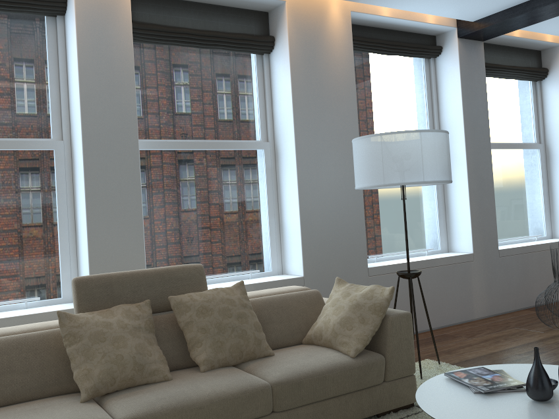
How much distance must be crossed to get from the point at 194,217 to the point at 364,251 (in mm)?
1561

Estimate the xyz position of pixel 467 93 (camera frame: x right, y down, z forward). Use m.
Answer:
(1.95, -1.20, 6.04)

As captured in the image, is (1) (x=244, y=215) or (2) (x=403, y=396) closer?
(2) (x=403, y=396)

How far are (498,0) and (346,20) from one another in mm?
1371

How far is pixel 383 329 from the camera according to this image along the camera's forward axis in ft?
11.4

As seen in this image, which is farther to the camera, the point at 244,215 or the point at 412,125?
the point at 412,125

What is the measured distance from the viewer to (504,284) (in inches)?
245

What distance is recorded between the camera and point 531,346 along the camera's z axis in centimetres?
483

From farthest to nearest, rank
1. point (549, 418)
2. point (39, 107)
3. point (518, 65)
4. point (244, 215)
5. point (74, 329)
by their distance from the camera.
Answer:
point (518, 65) > point (244, 215) > point (39, 107) > point (74, 329) > point (549, 418)

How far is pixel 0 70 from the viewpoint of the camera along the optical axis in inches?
160

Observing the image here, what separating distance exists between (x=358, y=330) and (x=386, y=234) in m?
2.52

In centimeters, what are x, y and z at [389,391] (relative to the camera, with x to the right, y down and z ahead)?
(63, 105, 341)

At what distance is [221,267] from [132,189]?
1109 mm

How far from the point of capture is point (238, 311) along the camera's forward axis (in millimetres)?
3427

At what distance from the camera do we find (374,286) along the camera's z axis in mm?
3605

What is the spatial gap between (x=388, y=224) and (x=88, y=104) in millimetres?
3159

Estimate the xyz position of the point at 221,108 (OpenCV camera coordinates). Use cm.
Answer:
(-50, -86, 495)

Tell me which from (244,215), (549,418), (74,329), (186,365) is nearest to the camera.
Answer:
(549,418)

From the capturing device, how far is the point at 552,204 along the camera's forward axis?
7204 millimetres

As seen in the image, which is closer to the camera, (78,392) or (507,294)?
(78,392)

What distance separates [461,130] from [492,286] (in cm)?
165

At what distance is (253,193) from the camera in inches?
199

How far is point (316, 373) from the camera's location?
3.15m
